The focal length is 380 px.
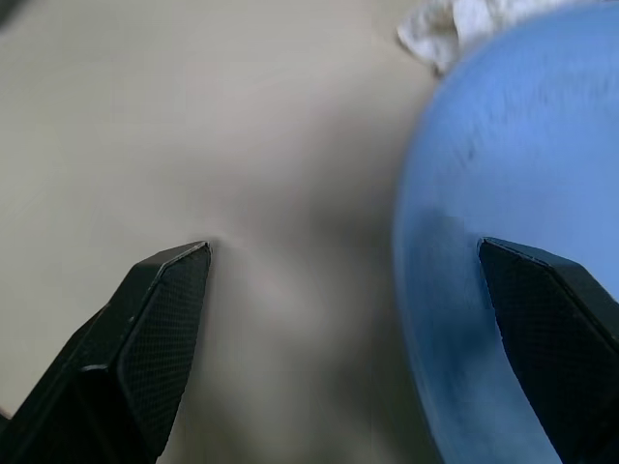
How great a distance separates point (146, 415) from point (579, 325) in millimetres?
74

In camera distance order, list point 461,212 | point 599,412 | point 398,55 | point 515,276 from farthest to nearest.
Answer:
point 398,55 > point 461,212 > point 515,276 > point 599,412

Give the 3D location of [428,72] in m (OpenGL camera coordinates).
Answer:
(0.048, 0.062, -0.151)

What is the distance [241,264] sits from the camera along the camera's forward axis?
112mm

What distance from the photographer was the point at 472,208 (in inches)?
4.59

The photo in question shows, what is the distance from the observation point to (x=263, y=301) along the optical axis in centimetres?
10.7

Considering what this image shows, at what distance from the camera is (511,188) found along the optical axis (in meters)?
0.12

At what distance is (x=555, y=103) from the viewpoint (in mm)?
133

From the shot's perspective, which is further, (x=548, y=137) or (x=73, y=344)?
(x=548, y=137)

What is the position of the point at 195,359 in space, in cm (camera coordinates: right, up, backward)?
(-2.9, -3.4, -10.0)

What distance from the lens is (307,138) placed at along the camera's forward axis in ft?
0.43

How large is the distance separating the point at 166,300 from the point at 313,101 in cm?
9.4

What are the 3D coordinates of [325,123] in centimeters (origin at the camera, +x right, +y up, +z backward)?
(0.6, 3.7, -13.4)

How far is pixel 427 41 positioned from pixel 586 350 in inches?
5.16

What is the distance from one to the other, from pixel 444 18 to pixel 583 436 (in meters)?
0.14

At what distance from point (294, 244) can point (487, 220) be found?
0.06 meters

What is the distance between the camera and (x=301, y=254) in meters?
0.11

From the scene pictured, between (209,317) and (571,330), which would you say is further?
(209,317)

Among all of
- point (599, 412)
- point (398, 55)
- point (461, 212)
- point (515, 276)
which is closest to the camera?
point (599, 412)

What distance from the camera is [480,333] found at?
0.10 metres

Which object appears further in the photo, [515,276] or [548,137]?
[548,137]

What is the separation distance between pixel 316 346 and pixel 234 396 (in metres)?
0.02

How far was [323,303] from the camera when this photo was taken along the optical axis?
10.7 cm
